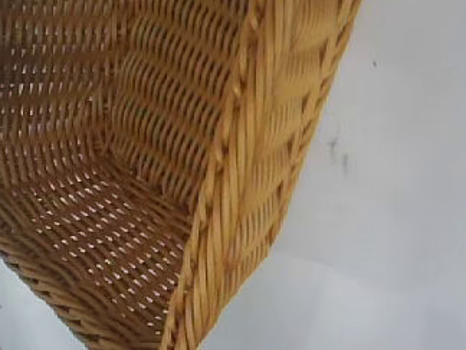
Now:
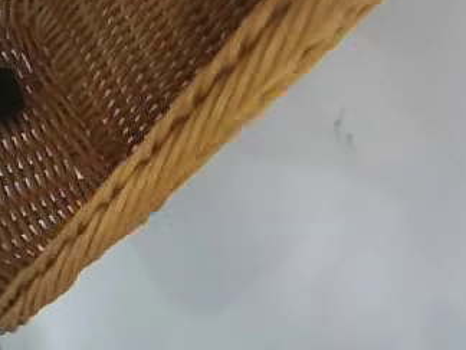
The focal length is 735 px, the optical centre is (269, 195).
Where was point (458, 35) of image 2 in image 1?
[454, 59]
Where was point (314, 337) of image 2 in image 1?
out of view
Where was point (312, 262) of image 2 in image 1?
[308, 283]
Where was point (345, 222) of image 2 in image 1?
[342, 243]
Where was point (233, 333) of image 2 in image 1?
out of view
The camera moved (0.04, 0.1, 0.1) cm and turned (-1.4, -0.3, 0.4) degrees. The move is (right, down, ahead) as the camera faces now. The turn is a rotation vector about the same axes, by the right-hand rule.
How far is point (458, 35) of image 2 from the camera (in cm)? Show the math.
Same point in image 1: (454, 59)
Lens distortion: small
Without the rotation = (454, 59) rotated by (1.4, 0.3, -0.4) degrees = (458, 39)
Parallax in y = 39 − 35 = 4 px, too small to triangulate
Depth by eye ≈ 27.6 cm
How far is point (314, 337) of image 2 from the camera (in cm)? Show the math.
Same point in image 1: out of view, so can't triangulate
Depth by eye ≈ 34.8 cm
